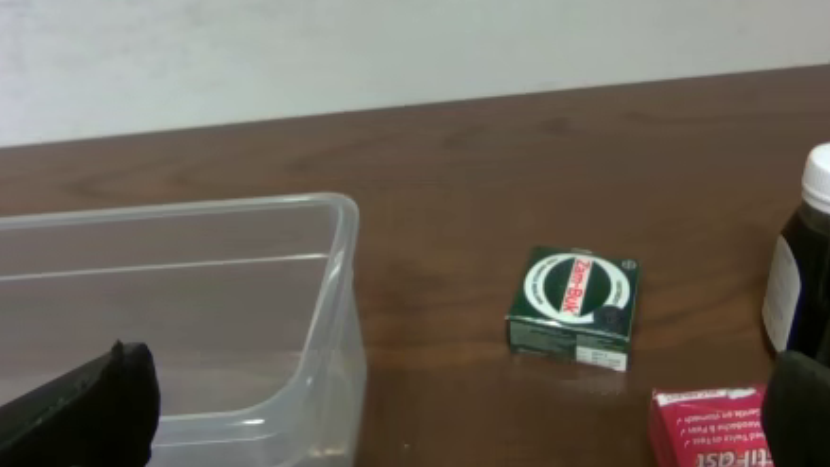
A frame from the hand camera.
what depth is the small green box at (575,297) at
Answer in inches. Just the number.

12.7

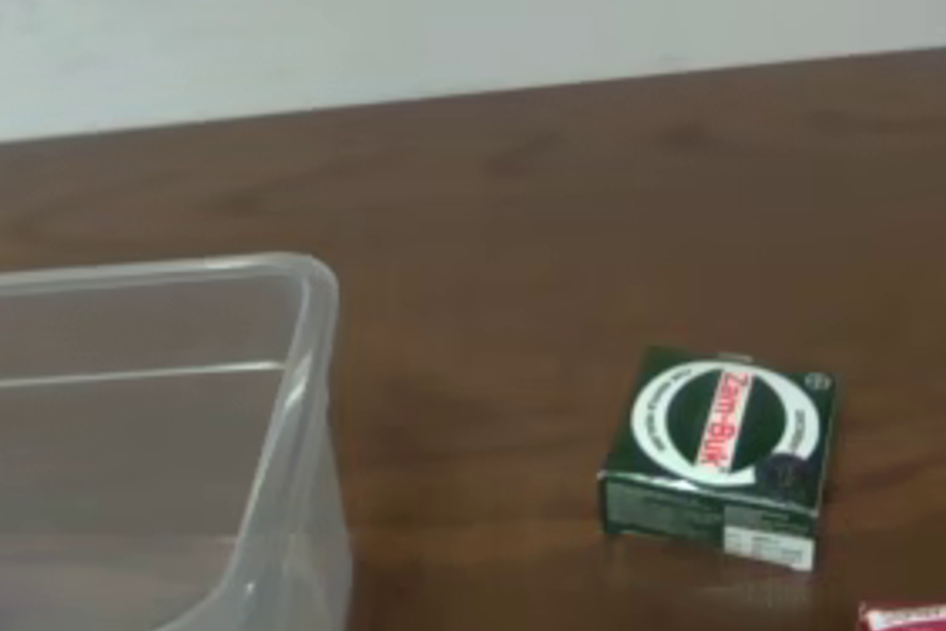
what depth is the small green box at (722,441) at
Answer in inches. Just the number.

12.6

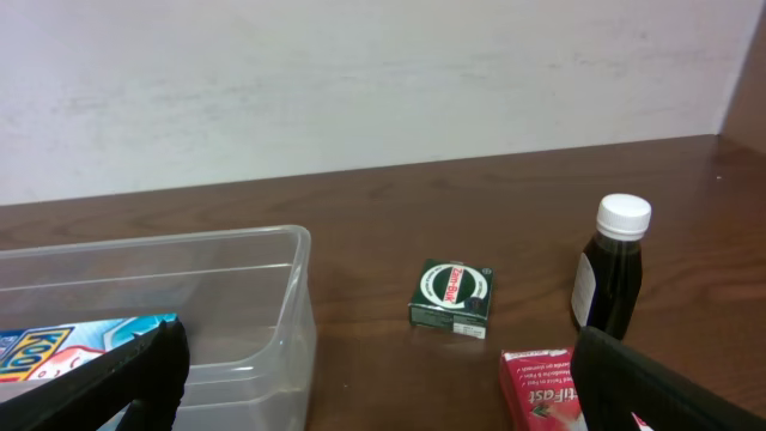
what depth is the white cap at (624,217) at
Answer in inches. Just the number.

9.7

